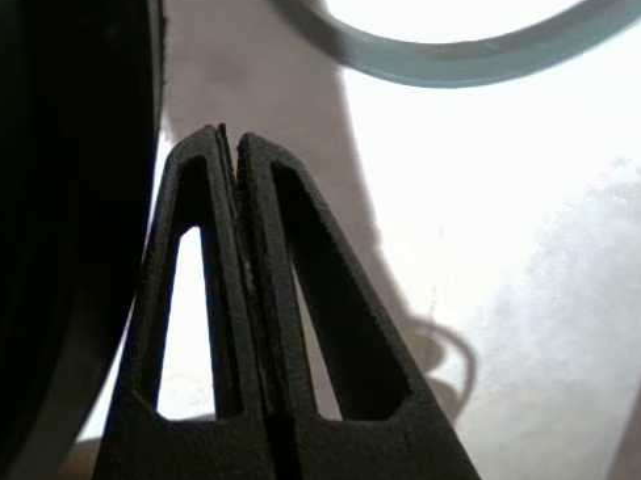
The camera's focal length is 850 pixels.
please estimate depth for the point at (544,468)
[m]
0.716 meters
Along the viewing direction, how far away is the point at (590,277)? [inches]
22.9 inches
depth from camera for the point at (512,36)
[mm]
442 millimeters
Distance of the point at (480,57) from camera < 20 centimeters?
No
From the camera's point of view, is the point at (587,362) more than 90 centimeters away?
No
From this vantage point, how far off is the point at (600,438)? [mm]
710 millimeters
